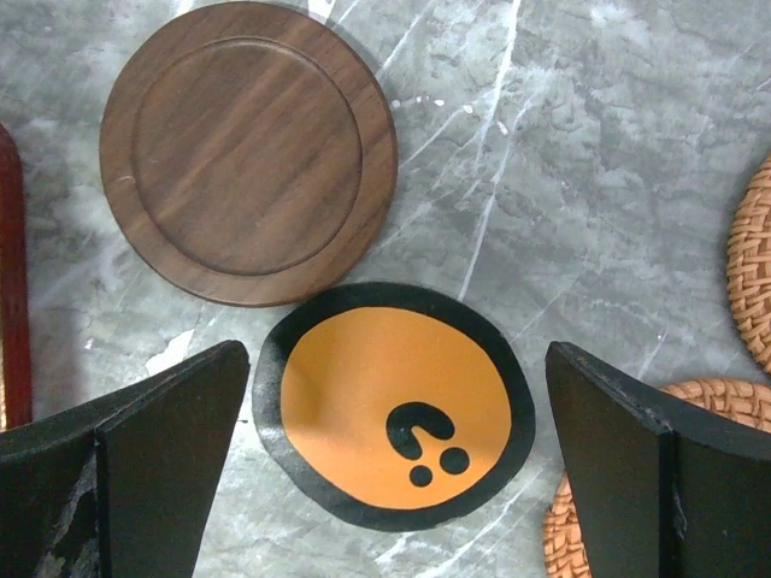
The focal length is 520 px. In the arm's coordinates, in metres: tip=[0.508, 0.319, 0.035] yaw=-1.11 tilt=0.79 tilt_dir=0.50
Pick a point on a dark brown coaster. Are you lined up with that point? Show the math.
Dark brown coaster: pixel (251, 163)
Where the gripper would land if lowered straight down: (399, 340)
Error right in the image: about -0.044 m
Error up in the image: about 0.055 m
Image right, in the arm's axes = (cos(yaw), sin(yaw)) = (cos(-1.11), sin(-1.11)) = (0.445, -0.896)
Image up, in the arm's axes = (-sin(yaw), cos(yaw)) = (0.896, 0.445)
Move = error right * image right + error up * image up = -0.044 * (0.445, -0.896) + 0.055 * (0.896, 0.445) = (0.030, 0.064) m
Goal = tip + move = (0.508, 0.319) + (0.030, 0.064) = (0.538, 0.383) m
Length of the move = sqrt(0.030^2 + 0.064^2) = 0.071 m
Lined up (within 0.02 m)? 0.071 >= 0.02, so no
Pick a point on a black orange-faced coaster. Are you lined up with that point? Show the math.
Black orange-faced coaster: pixel (393, 403)
Where the gripper would land if lowered straight down: (399, 340)
Error right in the image: about -0.002 m
Error up in the image: about -0.020 m
Image right, in the arm's axes = (cos(yaw), sin(yaw)) = (cos(-1.11), sin(-1.11)) = (0.445, -0.896)
Image up, in the arm's axes = (-sin(yaw), cos(yaw)) = (0.896, 0.445)
Move = error right * image right + error up * image up = -0.002 * (0.445, -0.896) + (-0.020) * (0.896, 0.445) = (-0.019, -0.007) m
Goal = tip + move = (0.508, 0.319) + (-0.019, -0.007) = (0.489, 0.312) m
Length of the move = sqrt((-0.019)^2 + (-0.007)^2) = 0.02025 m
Lined up (within 0.02 m)? 0.02025 >= 0.02, so no
